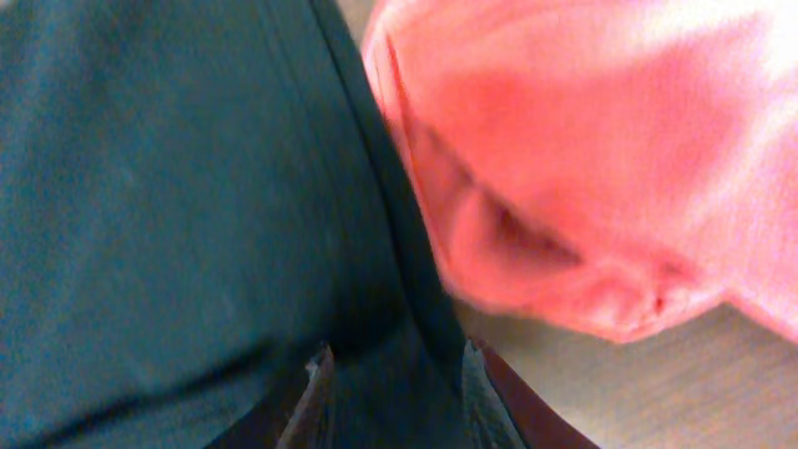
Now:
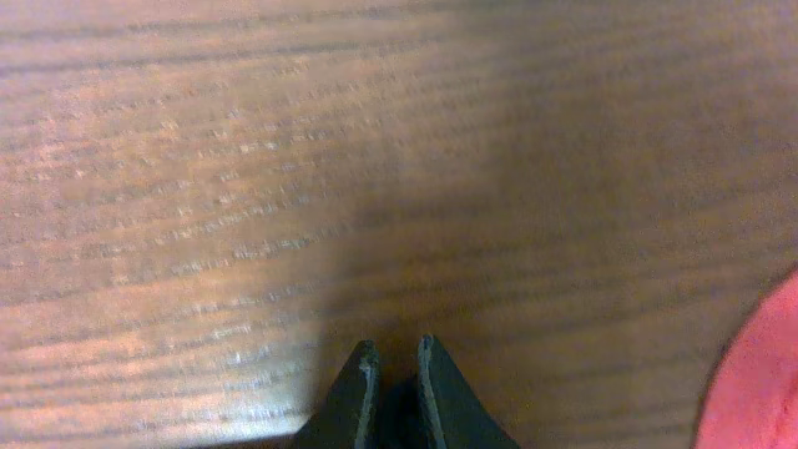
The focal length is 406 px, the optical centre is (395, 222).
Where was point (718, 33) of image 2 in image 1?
out of view
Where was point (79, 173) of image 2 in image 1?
out of view
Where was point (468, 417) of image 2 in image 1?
on the gripper
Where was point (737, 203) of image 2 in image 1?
out of view
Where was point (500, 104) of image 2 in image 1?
out of view
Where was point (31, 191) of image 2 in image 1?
out of view
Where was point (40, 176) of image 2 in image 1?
out of view
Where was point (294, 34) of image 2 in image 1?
out of view
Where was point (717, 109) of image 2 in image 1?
out of view
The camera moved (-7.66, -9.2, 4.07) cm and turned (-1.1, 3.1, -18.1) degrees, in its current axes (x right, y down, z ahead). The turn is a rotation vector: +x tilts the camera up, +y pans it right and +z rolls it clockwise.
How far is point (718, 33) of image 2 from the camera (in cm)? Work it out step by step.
Same point in image 1: out of view, so can't triangulate
Depth by eye ≈ 10.6 cm
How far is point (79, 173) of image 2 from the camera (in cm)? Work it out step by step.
Same point in image 1: out of view, so can't triangulate
Depth by eye ≈ 11.1 cm
